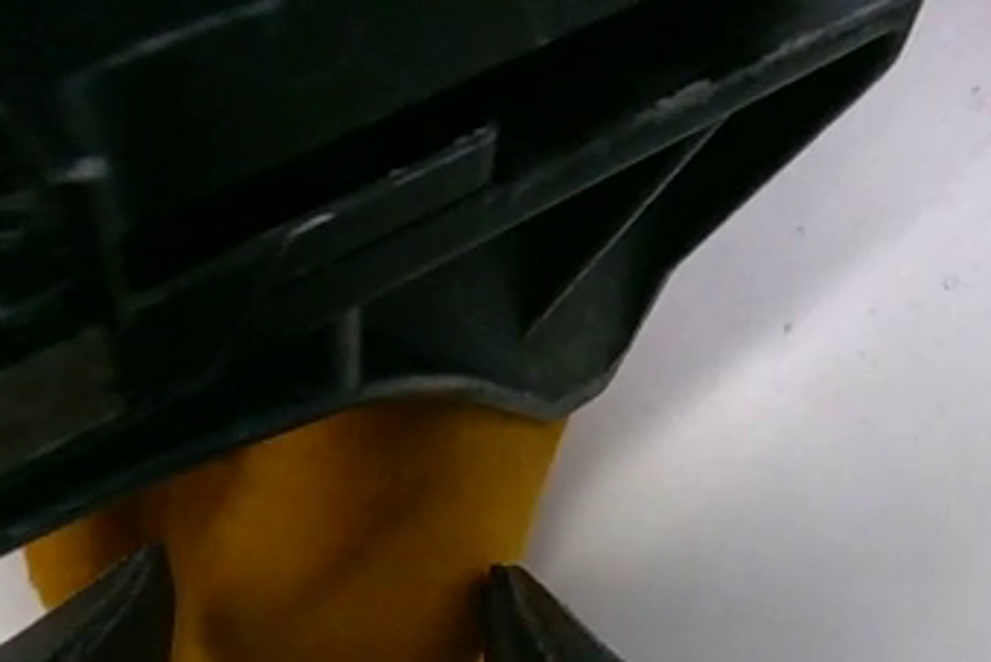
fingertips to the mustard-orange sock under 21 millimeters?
Yes.
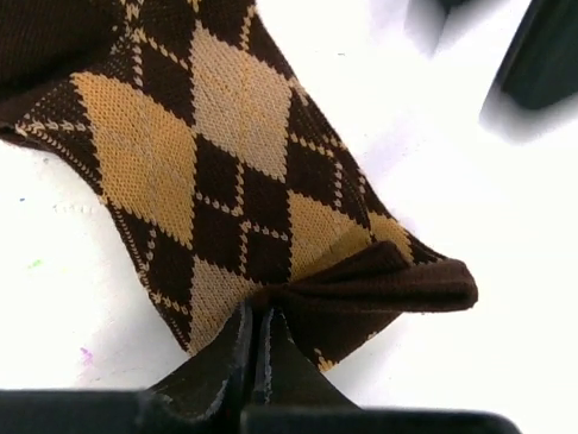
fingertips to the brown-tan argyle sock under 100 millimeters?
Yes.
